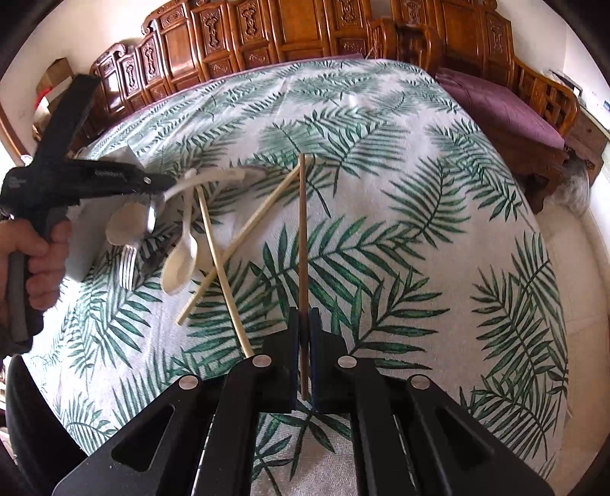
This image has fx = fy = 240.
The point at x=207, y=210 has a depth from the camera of 21 centimetres.
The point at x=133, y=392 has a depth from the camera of 13 centimetres.
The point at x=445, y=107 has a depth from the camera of 26 centimetres.
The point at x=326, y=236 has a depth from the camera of 17 centimetres.
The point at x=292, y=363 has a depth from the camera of 8 centimetres.
